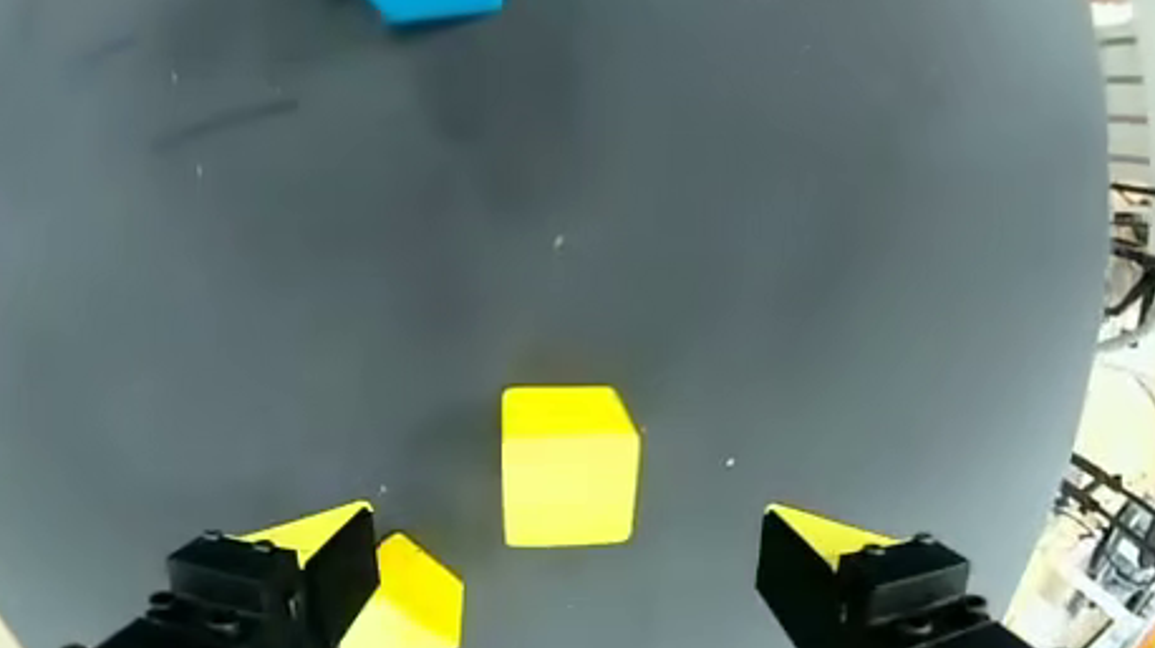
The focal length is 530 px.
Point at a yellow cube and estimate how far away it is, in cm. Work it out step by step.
Position in the image: (573, 445)
Edges: (503, 466), (636, 466)
Size in the image = 636 - 503 = 133 px
Actual size ≈ 3.0 cm
Depth = focal length × actual size / size in the image = 530 × 3.0 / 133 = 12.0 cm
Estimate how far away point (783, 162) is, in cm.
13.3
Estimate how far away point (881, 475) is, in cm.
16.6
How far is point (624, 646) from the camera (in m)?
0.17
